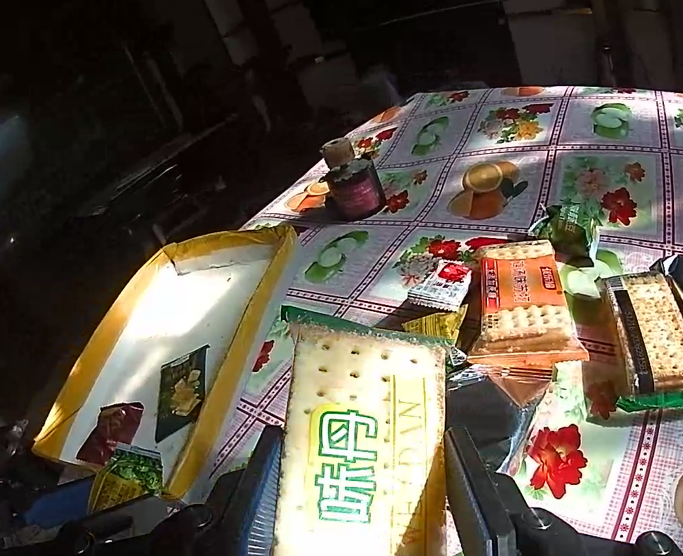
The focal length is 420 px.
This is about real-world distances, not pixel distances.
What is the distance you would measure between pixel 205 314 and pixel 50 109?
122.32 inches

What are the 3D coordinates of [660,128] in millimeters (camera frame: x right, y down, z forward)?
(328, -169, 327)

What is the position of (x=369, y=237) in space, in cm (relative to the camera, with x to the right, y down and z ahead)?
(2.9, -4.2, 43.0)

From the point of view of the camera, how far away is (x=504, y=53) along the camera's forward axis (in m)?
2.018

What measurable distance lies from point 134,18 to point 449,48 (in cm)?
261.3

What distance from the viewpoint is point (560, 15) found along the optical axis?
1669 mm

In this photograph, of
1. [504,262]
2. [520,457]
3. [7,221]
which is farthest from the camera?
[7,221]

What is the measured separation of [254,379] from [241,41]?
3166 millimetres

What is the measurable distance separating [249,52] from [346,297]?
10.124ft

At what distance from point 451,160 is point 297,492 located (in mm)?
447

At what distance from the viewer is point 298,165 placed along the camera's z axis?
1.749 m

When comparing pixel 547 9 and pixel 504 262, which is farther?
pixel 547 9

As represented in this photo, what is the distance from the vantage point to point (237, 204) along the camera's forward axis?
171.1cm

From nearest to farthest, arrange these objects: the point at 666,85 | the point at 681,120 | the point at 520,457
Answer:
the point at 520,457 < the point at 681,120 < the point at 666,85

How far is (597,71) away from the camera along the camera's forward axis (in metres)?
1.713

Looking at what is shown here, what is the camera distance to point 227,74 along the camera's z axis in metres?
2.982

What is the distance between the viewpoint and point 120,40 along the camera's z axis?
272.3 centimetres

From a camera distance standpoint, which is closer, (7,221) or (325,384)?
(325,384)

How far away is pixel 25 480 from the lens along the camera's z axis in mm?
263

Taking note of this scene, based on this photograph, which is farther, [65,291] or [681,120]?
[65,291]

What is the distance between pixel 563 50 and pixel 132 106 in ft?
10.051

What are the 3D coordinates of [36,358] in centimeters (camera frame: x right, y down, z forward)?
(-206.4, 46.9, 224.0)

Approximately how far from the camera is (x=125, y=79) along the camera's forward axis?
282.1 centimetres
